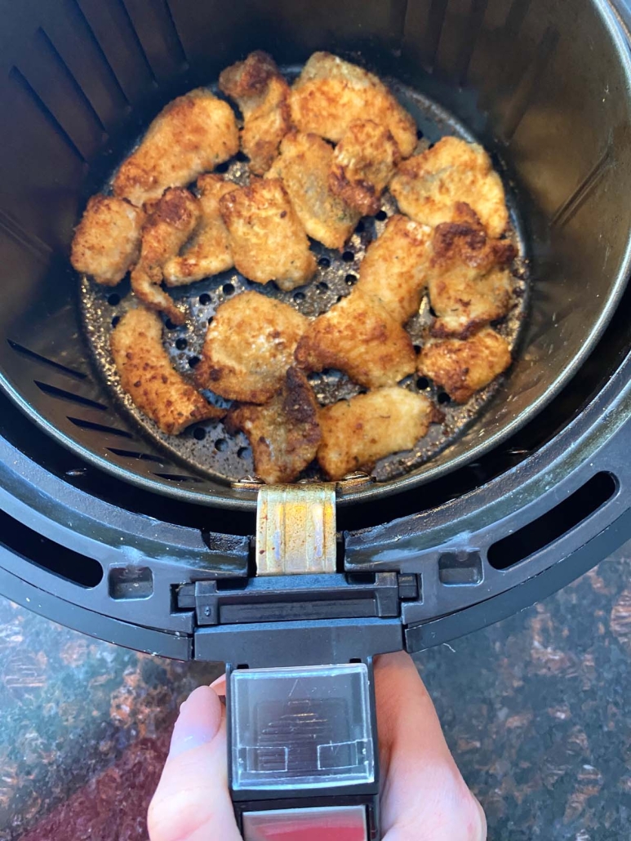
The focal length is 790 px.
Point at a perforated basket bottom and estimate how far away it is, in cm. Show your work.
Pixel: (309, 303)
Edges: (114, 397), (522, 249)
Size in the image = √((522 − 114)² + (397 − 249)²) = 434 px
Real size ≈ 19.8 cm
Depth = focal length × real size / size in the image = 790 × 19.8 / 434 = 36.0 cm
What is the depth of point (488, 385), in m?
0.343
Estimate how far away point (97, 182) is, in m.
0.375
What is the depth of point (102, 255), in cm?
35.2
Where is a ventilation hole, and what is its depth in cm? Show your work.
Pixel: (553, 523)
Edges: (491, 563), (615, 479)
Size in the image = √((615 − 491)² + (563 − 479)²) = 150 px
Real size ≈ 4.6 cm
Depth = focal length × real size / size in the image = 790 × 4.6 / 150 = 24.2 cm
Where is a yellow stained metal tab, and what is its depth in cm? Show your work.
Pixel: (295, 530)
Edges: (289, 575), (304, 484)
Size in the image = √((304 − 289)² + (575 − 484)²) = 92 px
Real size ≈ 2.7 cm
Depth = focal length × real size / size in the image = 790 × 2.7 / 92 = 23.2 cm
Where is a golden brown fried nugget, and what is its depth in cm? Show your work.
Pixel: (163, 247)
Edges: (149, 306), (179, 187)
Size in the image = √((179 − 149)² + (306 − 187)²) = 123 px
Real size ≈ 5.4 cm
Depth = focal length × real size / size in the image = 790 × 5.4 / 123 = 34.7 cm
